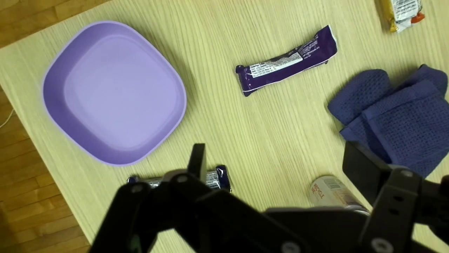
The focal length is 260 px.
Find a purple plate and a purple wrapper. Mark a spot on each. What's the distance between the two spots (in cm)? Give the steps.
Purple plate: at (114, 90), depth ≈ 38.9 cm
Purple wrapper: at (262, 74), depth ≈ 35.7 cm
Gap in the image plane ≈ 22.1 cm
Depth gap = 38.9 − 35.7 = 3.2 cm
Straight-line distance = √(gap in the image plane² + depth gap²) = √(22.1² + 3.2²) = 22.3 cm
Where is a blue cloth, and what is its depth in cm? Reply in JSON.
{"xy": [398, 125], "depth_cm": 33.6}
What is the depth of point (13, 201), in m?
1.25
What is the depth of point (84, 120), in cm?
39.8
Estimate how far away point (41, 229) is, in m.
1.29
